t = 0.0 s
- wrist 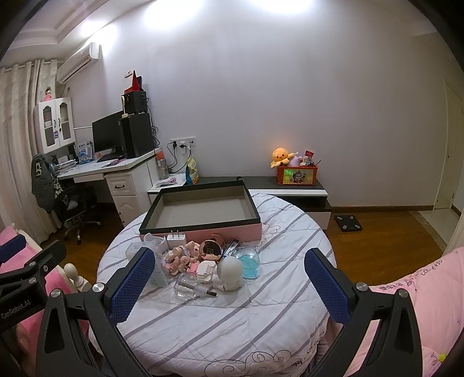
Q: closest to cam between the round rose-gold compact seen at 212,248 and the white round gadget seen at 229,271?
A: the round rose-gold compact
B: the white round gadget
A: B
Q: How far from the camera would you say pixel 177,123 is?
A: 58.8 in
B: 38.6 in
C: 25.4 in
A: A
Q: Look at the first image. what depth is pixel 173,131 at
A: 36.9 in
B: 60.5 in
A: B
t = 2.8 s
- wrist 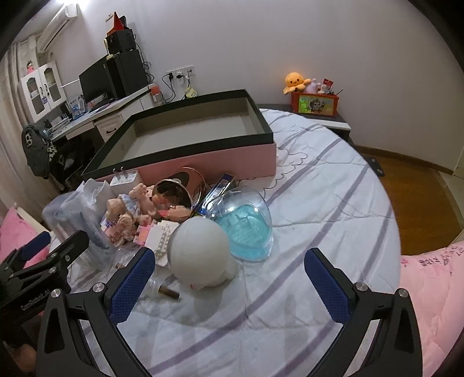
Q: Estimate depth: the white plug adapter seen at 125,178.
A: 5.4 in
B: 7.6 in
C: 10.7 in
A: B
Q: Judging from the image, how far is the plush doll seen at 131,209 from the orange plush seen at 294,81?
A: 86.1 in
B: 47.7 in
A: B
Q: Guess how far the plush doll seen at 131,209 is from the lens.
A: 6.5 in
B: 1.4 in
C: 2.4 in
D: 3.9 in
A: A
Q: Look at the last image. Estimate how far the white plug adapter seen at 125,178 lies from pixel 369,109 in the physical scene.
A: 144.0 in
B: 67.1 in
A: B
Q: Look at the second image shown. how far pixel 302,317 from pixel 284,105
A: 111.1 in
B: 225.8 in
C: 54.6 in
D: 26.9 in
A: C
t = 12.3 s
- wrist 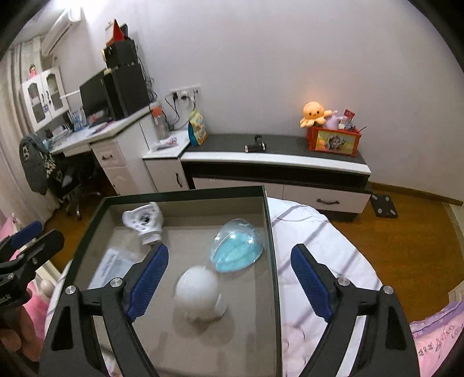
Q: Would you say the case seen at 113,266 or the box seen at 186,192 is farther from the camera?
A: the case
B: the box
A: B
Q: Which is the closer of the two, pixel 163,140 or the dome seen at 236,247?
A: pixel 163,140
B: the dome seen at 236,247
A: B
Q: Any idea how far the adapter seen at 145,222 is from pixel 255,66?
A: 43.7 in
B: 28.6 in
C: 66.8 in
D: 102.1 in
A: A
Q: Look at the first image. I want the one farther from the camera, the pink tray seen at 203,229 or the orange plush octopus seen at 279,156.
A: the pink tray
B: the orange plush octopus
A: B
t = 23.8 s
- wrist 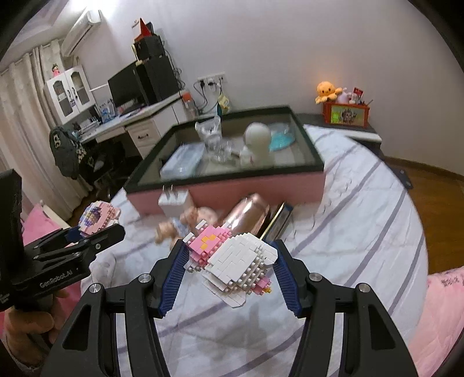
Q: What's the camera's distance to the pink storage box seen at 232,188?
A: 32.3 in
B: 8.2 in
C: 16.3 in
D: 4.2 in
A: B
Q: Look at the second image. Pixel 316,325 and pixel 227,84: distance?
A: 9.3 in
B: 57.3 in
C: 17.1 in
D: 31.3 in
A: B
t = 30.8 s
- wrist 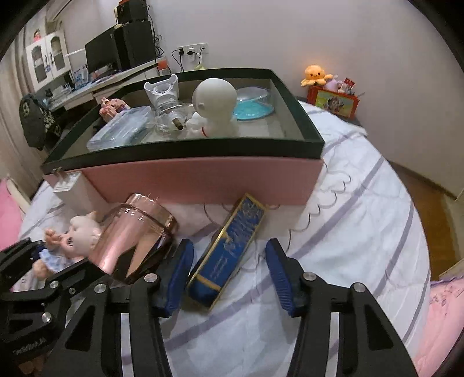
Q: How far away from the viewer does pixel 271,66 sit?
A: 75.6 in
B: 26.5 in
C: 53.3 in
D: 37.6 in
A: D
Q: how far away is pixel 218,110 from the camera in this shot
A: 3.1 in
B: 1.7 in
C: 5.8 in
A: C
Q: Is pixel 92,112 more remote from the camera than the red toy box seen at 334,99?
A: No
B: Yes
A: A
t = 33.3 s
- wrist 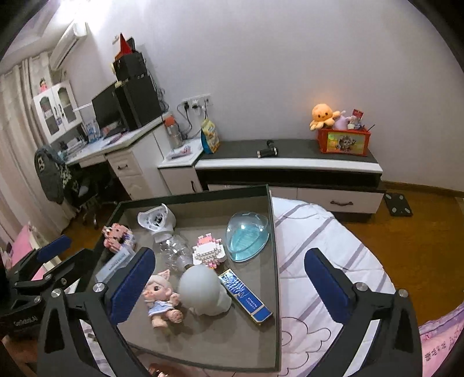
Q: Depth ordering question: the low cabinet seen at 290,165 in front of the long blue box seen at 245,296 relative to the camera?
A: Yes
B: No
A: B
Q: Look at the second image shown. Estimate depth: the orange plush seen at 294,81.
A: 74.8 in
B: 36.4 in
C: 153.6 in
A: B
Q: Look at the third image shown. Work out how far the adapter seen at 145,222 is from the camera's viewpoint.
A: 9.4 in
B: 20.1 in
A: A
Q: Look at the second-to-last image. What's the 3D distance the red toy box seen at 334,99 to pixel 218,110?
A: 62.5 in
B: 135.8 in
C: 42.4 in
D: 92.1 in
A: C
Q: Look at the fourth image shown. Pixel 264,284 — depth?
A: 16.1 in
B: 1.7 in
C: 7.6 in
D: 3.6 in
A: D
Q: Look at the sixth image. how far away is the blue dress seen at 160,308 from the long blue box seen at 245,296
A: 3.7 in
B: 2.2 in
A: A
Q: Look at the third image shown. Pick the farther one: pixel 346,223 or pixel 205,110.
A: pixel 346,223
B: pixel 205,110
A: B
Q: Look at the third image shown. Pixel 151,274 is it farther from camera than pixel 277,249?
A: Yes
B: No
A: B
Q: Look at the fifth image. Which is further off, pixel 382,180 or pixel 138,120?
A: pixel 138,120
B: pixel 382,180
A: A
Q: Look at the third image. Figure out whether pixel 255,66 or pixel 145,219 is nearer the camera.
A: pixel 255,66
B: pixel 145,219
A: B
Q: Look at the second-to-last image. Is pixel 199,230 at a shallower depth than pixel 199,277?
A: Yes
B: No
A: B
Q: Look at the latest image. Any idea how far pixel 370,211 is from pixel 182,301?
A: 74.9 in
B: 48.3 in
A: B
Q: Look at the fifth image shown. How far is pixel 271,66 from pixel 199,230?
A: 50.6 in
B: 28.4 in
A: A
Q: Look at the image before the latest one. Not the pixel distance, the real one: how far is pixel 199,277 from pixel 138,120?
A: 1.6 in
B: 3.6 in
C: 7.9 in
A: C
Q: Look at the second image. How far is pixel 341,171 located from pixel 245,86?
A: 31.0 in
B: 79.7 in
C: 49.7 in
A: C
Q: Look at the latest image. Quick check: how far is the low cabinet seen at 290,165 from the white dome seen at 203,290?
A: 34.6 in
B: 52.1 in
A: A
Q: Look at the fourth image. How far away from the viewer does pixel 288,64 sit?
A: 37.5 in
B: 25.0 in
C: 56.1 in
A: A
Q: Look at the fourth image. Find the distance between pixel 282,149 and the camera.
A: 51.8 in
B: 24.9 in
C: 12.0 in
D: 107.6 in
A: C
